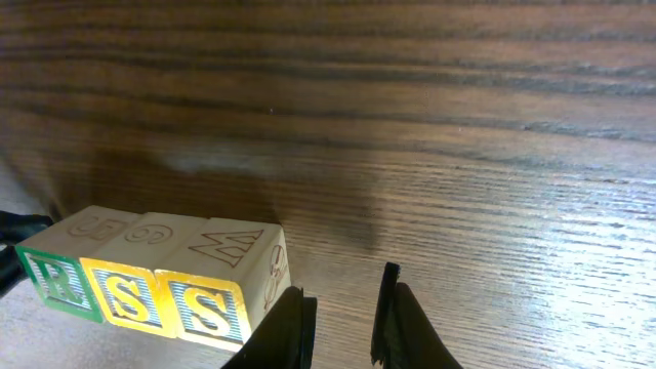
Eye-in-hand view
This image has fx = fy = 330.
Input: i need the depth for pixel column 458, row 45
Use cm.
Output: 8.0 centimetres
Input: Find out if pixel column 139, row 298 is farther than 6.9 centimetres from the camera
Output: Yep
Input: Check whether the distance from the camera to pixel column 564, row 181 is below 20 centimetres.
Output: Yep
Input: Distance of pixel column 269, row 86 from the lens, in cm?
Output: 9.8 centimetres
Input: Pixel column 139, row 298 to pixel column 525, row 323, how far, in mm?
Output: 126 millimetres
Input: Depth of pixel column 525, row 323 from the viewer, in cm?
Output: 10.7 centimetres
